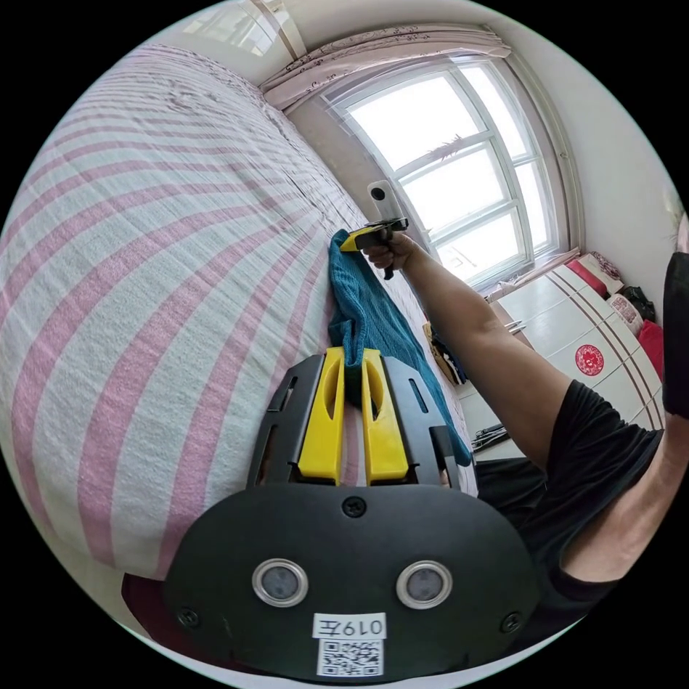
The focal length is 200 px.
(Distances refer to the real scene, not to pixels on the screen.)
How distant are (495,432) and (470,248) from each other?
2394 mm

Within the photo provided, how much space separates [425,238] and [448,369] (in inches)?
66.62

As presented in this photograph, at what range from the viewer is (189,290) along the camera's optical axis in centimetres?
9.1

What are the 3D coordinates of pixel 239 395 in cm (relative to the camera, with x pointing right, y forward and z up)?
(-5.5, 9.6, -2.6)

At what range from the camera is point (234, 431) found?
0.084m

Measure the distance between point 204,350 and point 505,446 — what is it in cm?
207.7

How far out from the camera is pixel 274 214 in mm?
240

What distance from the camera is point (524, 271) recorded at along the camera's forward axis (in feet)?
7.315

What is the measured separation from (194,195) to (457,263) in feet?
10.342

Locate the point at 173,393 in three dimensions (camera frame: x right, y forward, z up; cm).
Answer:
(-7.2, 6.6, -2.0)

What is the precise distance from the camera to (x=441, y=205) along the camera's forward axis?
79.97 inches

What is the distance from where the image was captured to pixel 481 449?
55.43 inches

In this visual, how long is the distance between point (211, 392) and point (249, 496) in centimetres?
5.5

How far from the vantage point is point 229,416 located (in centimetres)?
8.5

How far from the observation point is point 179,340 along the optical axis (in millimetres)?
77

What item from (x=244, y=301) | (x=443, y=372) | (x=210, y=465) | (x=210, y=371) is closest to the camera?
(x=210, y=465)

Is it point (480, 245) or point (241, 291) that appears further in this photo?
point (480, 245)

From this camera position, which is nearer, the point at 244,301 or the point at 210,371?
the point at 210,371

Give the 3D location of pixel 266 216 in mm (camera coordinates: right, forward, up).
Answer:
(-99, 221, 163)

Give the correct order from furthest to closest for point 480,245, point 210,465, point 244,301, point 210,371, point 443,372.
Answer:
point 480,245
point 443,372
point 244,301
point 210,371
point 210,465

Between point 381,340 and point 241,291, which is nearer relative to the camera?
point 241,291

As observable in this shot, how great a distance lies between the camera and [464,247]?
236.6cm

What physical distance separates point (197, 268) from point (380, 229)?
35.9 cm
